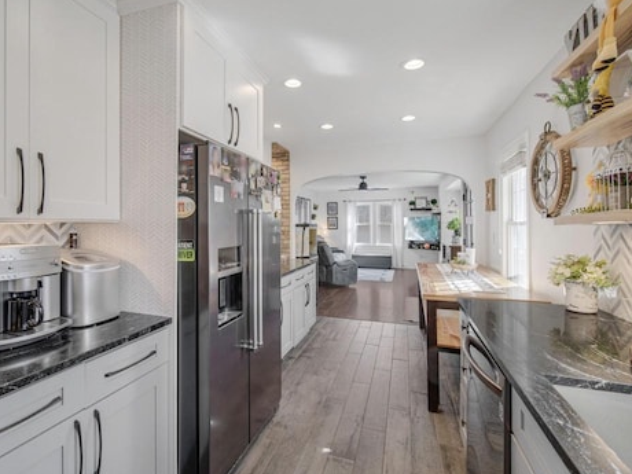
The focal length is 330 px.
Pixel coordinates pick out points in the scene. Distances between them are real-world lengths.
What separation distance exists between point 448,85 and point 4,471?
10.7ft

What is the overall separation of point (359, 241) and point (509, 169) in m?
7.03

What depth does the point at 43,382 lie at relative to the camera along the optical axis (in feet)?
3.31

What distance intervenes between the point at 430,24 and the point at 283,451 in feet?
8.57

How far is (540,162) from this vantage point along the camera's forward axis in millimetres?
2580

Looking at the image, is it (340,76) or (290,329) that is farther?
(290,329)

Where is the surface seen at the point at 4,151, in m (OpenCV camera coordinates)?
(-1.16, -0.32, 1.16)

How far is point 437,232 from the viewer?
9.52m

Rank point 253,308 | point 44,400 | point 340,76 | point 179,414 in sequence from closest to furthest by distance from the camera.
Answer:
point 44,400
point 179,414
point 253,308
point 340,76

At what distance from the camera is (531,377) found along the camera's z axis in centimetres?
108

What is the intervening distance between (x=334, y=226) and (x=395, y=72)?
7.80 m

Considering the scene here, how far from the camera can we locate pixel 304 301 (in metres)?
3.95

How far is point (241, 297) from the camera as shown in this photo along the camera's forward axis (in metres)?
1.93

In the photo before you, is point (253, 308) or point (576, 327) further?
point (253, 308)

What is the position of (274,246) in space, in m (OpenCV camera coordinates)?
(-0.30, 0.07, 2.33)

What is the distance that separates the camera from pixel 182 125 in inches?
61.9

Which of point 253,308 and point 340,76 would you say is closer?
point 253,308

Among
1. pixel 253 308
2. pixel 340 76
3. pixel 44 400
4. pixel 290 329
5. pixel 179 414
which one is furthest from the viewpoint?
pixel 290 329

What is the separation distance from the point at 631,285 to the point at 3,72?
2.80m

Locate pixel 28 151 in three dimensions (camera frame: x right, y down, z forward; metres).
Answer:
(-1.14, -0.34, 1.24)

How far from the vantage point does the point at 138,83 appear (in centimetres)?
162

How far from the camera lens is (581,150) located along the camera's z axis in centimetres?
213

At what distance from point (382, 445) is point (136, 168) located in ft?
7.08
